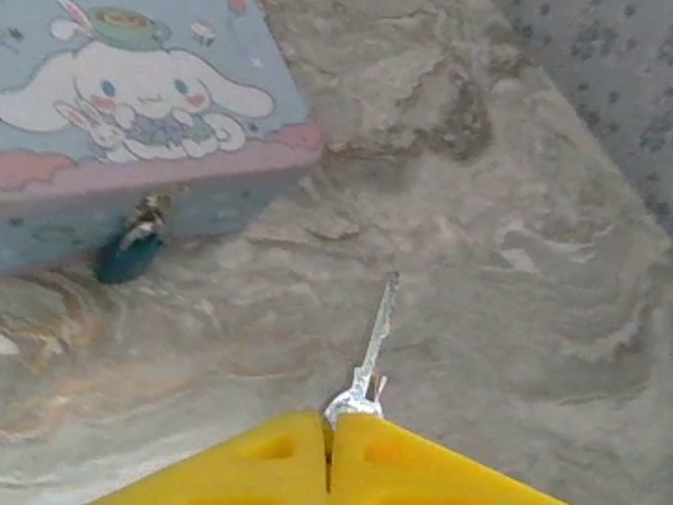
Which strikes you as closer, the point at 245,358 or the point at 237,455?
the point at 237,455

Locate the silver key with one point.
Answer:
(373, 336)

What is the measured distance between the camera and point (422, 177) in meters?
0.510

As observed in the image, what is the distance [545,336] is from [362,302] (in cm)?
15.4

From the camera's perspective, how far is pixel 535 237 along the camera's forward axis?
556mm

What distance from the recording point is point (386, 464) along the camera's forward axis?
80mm

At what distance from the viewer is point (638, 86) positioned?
722mm

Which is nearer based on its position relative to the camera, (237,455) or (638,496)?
(237,455)

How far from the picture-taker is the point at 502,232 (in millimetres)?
533

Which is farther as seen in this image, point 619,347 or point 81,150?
point 619,347

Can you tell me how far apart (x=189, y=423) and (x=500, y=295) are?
0.248 meters

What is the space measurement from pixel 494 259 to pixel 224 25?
260 millimetres

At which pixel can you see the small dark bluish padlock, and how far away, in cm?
(129, 250), 31.9 cm

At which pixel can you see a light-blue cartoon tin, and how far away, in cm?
(75, 90), 28.0 cm

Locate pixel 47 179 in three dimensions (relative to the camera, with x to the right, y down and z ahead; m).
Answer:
(-0.103, -0.026, 0.255)

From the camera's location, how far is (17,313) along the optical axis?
305mm

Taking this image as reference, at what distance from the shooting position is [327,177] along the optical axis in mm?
453

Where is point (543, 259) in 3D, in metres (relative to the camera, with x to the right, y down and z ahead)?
(0.152, 0.005, 0.547)

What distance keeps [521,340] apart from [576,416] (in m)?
0.059

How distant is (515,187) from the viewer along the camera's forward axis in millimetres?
573
